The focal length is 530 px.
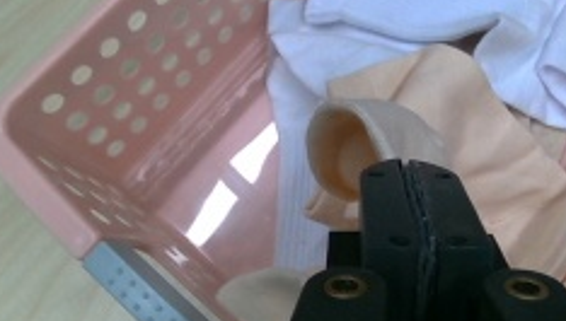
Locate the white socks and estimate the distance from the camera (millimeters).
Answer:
(523, 22), 234 millimeters

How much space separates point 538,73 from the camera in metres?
0.23

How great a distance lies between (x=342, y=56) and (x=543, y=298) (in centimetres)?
17.9

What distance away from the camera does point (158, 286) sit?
174mm

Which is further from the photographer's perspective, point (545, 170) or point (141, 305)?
point (545, 170)

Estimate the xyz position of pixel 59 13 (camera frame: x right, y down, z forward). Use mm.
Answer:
(-123, -82, 317)

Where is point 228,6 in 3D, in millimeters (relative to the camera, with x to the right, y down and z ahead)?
(-24, -73, 256)

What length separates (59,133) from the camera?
224 mm

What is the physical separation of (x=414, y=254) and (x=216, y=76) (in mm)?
213

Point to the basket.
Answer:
(90,131)

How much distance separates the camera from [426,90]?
0.20 metres

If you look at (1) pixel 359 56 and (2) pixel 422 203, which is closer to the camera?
(2) pixel 422 203

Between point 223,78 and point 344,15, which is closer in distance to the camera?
point 344,15

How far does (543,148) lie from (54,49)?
0.685ft

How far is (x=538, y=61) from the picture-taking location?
0.23 m

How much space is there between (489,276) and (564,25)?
217 mm

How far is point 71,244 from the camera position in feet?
0.59

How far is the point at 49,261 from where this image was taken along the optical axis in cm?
27.0

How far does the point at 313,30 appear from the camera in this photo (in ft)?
0.87
